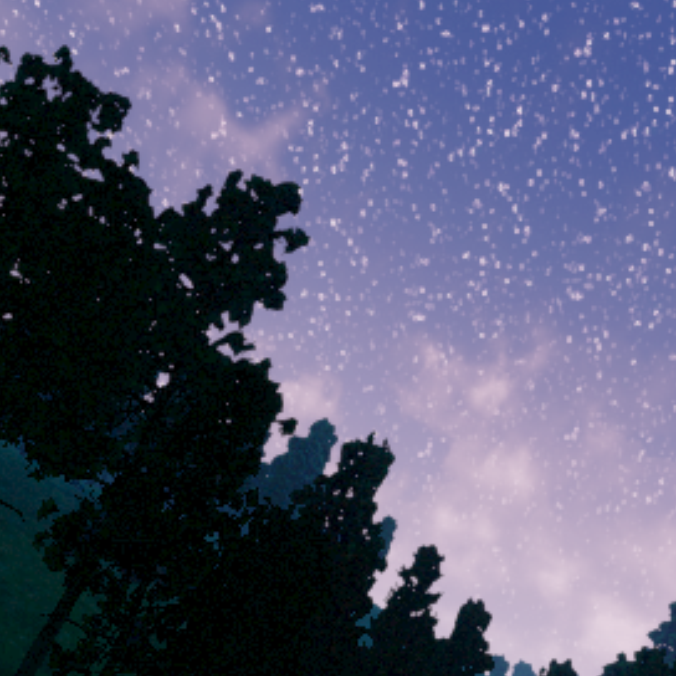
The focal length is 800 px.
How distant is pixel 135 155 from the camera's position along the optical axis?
71.1m

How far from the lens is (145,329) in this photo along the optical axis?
74758 mm

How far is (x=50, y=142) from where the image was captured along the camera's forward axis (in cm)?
7206

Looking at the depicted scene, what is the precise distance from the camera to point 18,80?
75275 mm

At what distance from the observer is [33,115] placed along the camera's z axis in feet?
234
